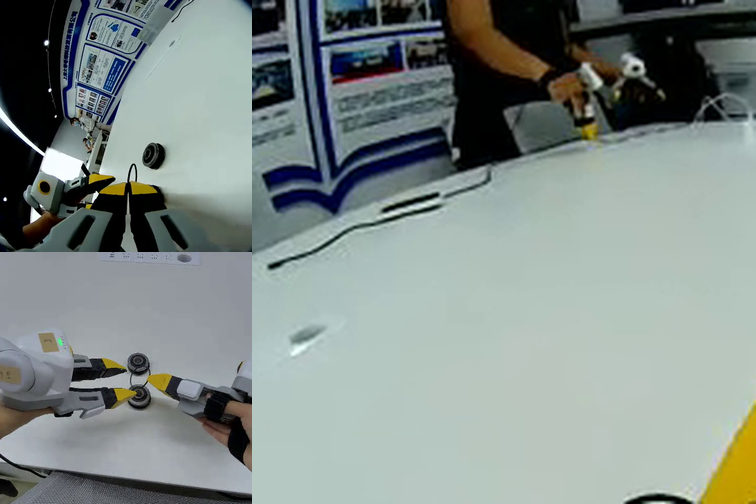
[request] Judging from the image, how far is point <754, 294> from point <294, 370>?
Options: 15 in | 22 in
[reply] 15 in
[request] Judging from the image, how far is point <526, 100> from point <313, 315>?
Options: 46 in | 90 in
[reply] 46 in
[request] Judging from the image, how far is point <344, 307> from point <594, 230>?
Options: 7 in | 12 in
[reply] 12 in
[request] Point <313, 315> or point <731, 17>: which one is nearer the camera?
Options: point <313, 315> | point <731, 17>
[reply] point <313, 315>
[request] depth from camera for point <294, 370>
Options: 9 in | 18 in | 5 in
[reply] 18 in
